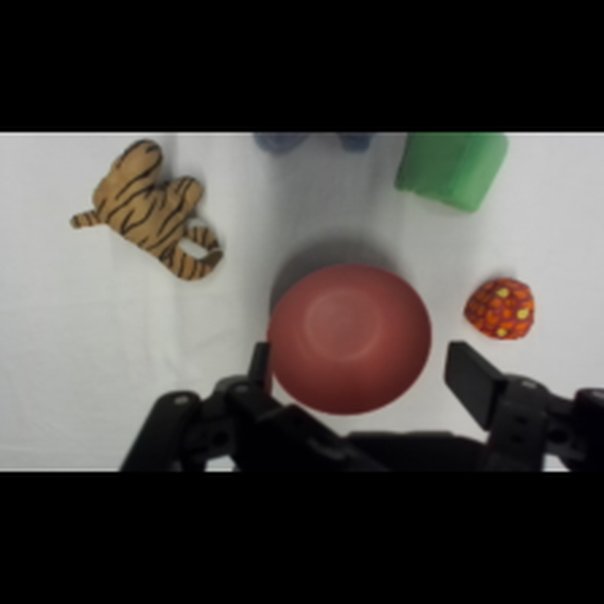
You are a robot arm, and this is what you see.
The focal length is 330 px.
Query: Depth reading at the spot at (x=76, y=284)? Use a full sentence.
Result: The spot at (x=76, y=284) appears at a camera distance of 0.385 m.
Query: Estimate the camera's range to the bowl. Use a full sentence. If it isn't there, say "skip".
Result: The estimated depth of the bowl from the camera is 0.405 m.
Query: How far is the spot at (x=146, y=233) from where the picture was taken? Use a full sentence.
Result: The spot at (x=146, y=233) is at a depth of 0.306 m.
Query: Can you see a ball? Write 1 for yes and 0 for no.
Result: 1
